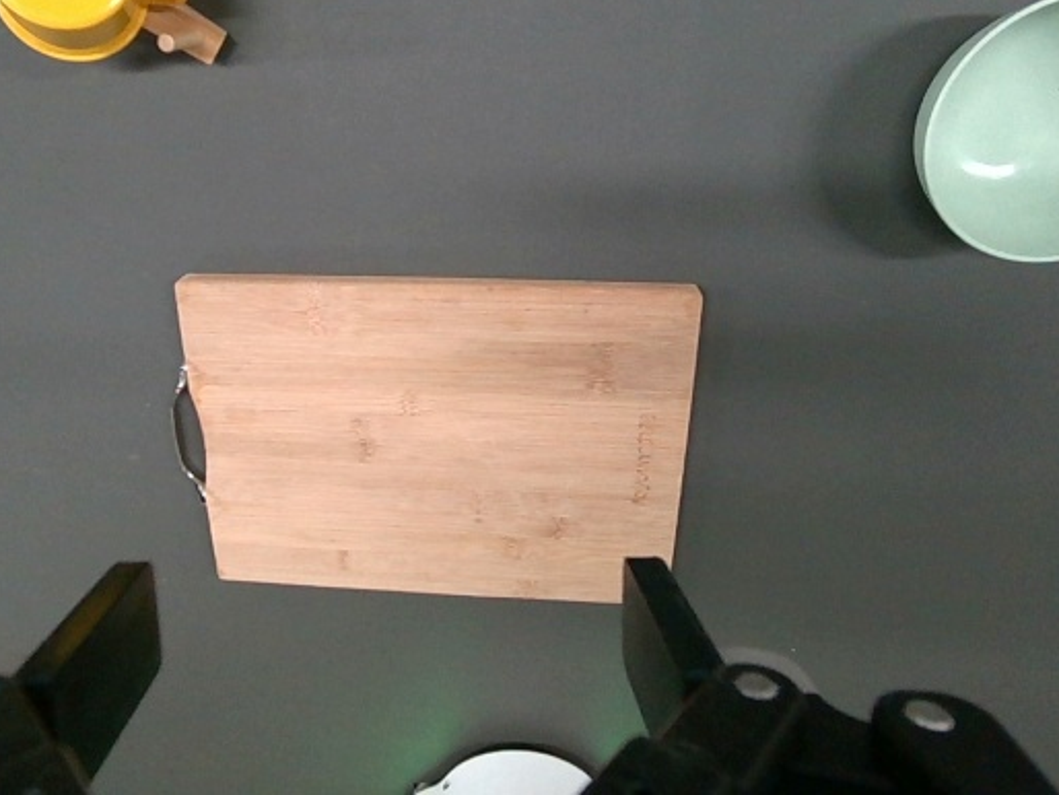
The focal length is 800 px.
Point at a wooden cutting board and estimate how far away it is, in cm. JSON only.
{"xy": [437, 435], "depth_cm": 53.3}
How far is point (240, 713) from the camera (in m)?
0.66
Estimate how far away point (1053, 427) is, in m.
0.50
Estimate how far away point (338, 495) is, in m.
0.56
